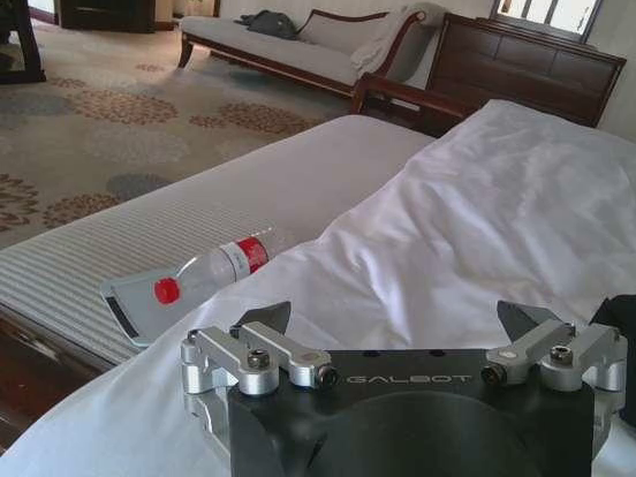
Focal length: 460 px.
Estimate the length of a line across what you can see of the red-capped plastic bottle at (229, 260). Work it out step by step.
Physical size ≈ 20.2 cm
Endpoints: (160, 301), (281, 231)
Apparent size = √((281 - 160)² + (301 - 231)²) = 140 px
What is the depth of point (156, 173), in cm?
186.8
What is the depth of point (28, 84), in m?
2.382
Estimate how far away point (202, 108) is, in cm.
271.6
